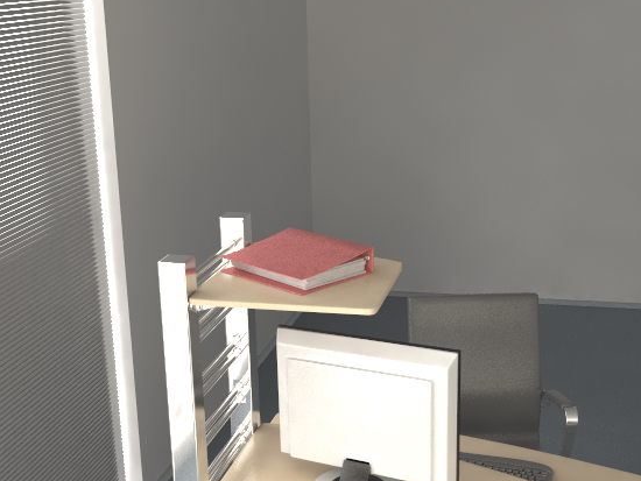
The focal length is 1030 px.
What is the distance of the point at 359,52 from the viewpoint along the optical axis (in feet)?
22.7

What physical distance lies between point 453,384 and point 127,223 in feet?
6.65

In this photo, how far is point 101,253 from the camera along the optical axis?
418 centimetres

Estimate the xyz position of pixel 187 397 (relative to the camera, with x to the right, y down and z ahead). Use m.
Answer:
(-0.34, 0.40, 2.63)

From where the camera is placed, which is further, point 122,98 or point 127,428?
point 127,428

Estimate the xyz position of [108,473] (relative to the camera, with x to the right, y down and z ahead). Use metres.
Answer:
(-0.89, 0.98, 4.31)

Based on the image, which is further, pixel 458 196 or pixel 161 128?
pixel 458 196

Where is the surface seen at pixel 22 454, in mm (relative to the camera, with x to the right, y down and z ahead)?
(-1052, 758, 3604)

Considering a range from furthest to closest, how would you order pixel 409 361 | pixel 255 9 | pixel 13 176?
1. pixel 255 9
2. pixel 13 176
3. pixel 409 361

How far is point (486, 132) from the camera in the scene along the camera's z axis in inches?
269

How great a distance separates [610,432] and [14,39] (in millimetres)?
3361

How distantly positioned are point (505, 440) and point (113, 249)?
1.74 metres

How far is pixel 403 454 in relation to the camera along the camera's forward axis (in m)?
2.70

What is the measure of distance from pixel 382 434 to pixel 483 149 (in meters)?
4.41

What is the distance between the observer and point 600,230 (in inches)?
269

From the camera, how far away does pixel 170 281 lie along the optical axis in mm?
2553

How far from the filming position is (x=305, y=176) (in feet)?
23.1

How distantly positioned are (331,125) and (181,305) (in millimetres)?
4631

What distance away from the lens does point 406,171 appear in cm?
704

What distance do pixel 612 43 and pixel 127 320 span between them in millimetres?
3771

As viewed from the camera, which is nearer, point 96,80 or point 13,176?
point 13,176

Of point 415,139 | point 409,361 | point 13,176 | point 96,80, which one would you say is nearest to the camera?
point 409,361

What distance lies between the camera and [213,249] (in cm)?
529
